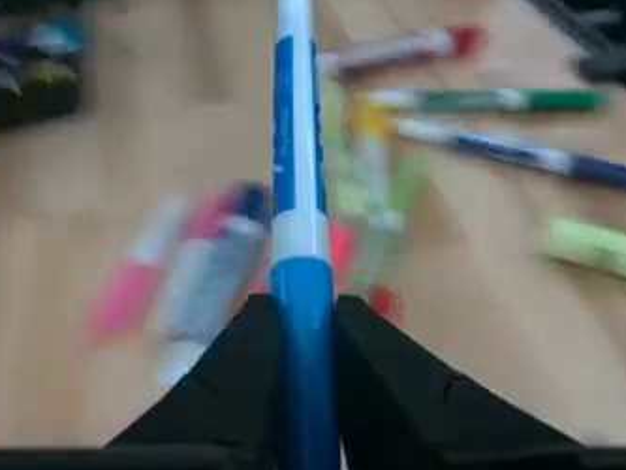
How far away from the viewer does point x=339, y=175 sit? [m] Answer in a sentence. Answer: The range from the camera to point x=339, y=175 is 0.313 meters.
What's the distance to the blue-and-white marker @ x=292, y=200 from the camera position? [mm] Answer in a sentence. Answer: The camera sees the blue-and-white marker @ x=292, y=200 at a depth of 114 millimeters.
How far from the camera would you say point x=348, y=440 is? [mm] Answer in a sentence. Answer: The camera is separated from point x=348, y=440 by 90 millimeters.
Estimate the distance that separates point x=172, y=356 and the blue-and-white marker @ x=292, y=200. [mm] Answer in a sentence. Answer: From point x=172, y=356 to the blue-and-white marker @ x=292, y=200 it is 161 millimeters.
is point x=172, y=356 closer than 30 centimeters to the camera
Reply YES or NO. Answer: YES
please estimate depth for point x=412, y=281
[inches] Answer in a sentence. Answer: In camera coordinates, point x=412, y=281 has a depth of 11.0 inches.
